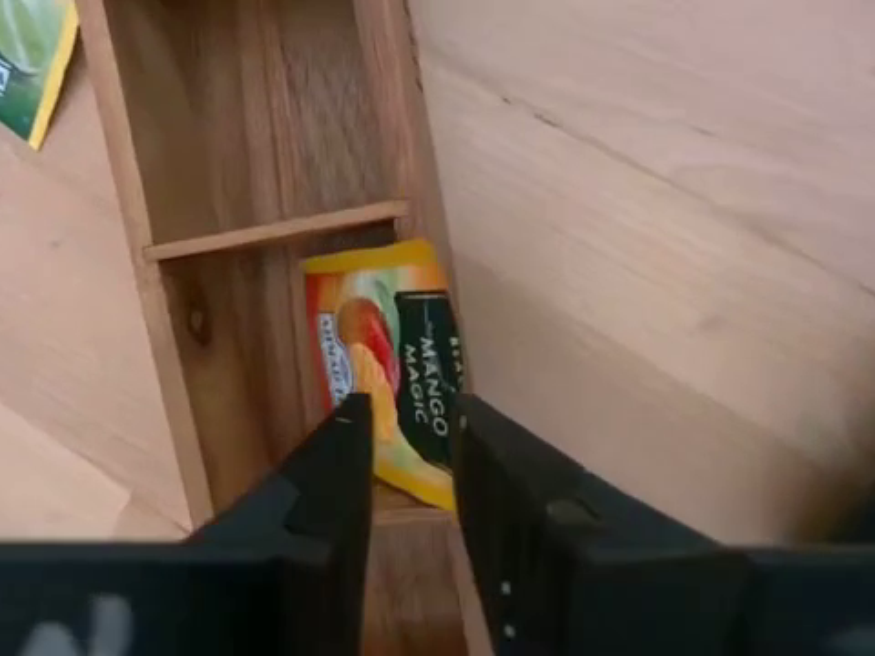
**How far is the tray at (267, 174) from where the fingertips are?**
11.4 cm

